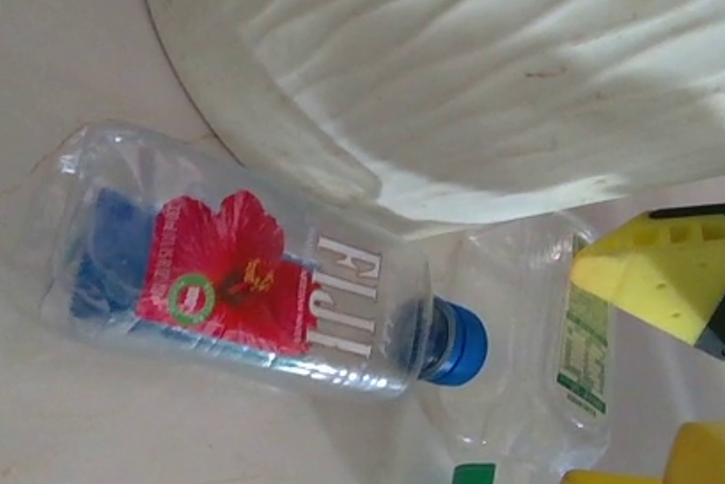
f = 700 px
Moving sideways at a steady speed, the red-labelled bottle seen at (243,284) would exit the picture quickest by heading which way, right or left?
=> Left.
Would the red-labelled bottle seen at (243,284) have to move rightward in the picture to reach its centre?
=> Yes.
